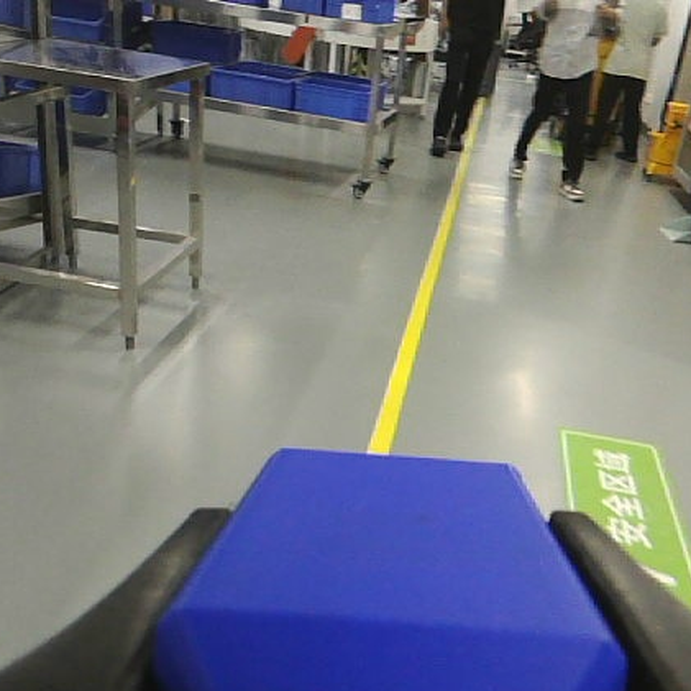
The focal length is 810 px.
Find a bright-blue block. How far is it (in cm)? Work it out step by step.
Position in the image: (384, 627)
Endpoints: (164, 618), (601, 618)
Size in pixels = 601 − 164 = 437 px
True size ≈ 4.5 cm
Depth = focal length × true size ÷ size in pixels = 810 × 4.5 ÷ 437 = 8.3 cm
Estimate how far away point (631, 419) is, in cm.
244.6
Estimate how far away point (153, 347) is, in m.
2.457
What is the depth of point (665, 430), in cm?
241.1
